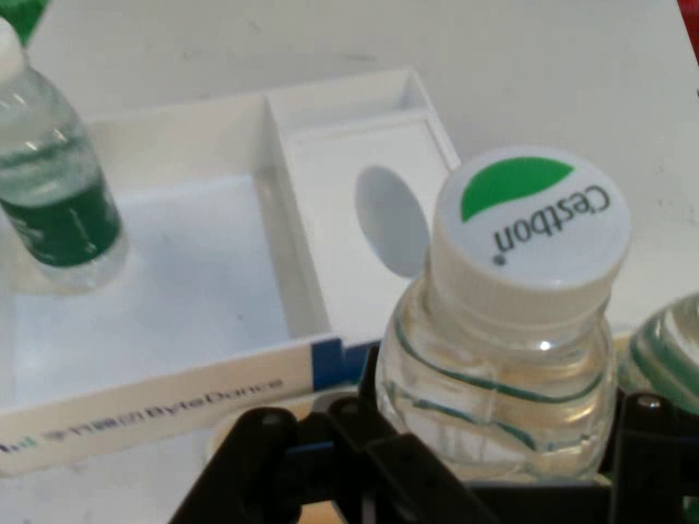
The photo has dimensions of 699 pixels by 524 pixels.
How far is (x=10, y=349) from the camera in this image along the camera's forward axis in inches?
16.29

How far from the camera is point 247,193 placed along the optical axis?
49.6 centimetres

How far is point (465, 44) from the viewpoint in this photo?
597mm

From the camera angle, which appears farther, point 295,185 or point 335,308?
point 295,185

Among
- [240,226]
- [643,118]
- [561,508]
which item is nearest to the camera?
[561,508]

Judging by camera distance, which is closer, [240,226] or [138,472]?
[138,472]

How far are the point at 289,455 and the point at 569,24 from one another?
59.1 cm

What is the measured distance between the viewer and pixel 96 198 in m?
0.39

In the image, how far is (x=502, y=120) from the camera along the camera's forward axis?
54.4 cm

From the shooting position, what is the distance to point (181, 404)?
36.0 cm

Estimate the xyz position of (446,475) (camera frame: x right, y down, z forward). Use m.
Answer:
(0.015, 0.033, 0.104)

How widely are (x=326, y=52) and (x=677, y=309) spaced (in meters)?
0.41

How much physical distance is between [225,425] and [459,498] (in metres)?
0.30

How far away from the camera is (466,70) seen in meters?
0.58

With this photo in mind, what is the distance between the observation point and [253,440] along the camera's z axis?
0.12 metres

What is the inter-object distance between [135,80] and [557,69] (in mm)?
363

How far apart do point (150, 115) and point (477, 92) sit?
0.28 m

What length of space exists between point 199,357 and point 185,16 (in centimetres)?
35.1

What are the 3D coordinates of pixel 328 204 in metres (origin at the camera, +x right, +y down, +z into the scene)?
(-0.013, -0.034, 0.398)

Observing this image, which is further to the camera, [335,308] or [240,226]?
[240,226]

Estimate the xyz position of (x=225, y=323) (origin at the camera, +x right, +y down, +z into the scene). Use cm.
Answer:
(-8.2, 4.1, 43.4)

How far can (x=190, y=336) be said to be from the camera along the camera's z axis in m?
0.43

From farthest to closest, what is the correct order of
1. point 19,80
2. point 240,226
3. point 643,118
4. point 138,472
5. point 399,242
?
point 643,118 > point 240,226 > point 399,242 > point 138,472 > point 19,80
